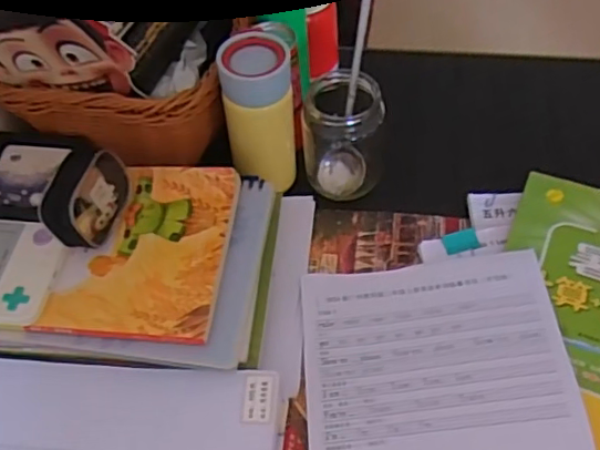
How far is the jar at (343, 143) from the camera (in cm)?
63.3
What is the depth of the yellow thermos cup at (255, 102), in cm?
61.2
